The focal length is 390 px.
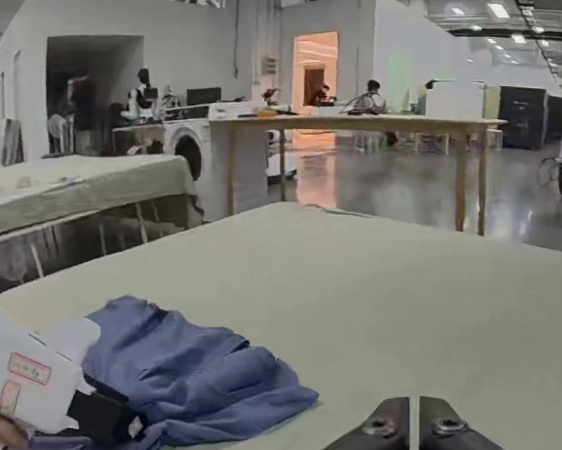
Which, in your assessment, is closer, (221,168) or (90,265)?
(90,265)

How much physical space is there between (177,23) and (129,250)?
7327mm

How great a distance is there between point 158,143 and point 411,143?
4.538m

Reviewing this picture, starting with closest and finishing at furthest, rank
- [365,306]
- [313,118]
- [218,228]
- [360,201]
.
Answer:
[365,306] < [218,228] < [313,118] < [360,201]

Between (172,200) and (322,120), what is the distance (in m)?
0.940

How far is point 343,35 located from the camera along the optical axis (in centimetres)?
674.7

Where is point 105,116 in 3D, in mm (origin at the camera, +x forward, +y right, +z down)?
(6594, -3276, -1882)

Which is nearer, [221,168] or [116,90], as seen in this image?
[221,168]

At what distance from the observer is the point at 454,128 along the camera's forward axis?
61.45 inches

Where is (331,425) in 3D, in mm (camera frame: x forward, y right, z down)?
(378, 42, 214)

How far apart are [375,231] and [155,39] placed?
286.12 inches

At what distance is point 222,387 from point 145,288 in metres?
0.435

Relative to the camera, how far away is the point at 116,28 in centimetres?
624.8

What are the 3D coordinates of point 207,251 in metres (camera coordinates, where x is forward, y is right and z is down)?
(0.969, -0.186, 0.063)

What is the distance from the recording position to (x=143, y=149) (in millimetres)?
3737

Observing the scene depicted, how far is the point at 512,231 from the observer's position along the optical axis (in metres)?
2.328

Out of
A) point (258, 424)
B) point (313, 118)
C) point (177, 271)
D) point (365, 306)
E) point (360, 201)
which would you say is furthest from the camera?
point (360, 201)

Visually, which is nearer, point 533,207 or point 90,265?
point 90,265

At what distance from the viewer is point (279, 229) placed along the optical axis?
3.611 feet

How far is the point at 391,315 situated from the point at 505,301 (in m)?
0.209

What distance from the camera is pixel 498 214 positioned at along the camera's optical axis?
9.079ft

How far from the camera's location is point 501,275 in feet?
2.225

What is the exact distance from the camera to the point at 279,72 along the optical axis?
7889 millimetres
